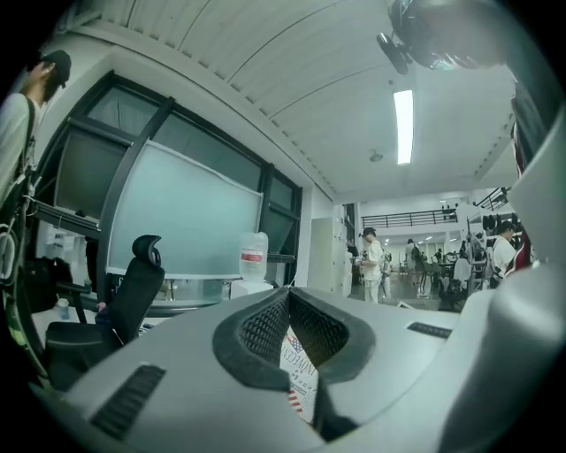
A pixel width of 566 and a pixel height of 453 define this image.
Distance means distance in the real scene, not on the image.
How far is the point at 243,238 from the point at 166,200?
33.44 inches

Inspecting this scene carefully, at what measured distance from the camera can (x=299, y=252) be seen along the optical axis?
2.421 m

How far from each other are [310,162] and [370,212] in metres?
6.343

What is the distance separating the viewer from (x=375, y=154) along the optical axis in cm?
147.6

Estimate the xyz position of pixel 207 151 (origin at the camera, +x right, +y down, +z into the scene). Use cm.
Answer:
(-95.2, -91.3, 141.4)

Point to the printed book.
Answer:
(299, 372)

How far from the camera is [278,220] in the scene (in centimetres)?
230.5

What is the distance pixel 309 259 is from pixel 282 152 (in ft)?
5.910

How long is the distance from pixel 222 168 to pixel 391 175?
10.206ft

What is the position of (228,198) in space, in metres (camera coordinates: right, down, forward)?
(-0.686, -0.327, 1.575)

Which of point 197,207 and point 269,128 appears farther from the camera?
point 269,128

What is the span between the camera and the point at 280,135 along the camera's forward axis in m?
1.751

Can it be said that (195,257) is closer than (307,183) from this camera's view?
Yes

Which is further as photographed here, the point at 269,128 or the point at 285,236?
the point at 285,236

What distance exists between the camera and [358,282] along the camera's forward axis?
3872 mm

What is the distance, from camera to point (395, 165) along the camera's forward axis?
1.957m

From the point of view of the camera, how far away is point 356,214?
6850 millimetres

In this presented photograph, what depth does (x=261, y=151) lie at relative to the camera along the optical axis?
183.0 cm
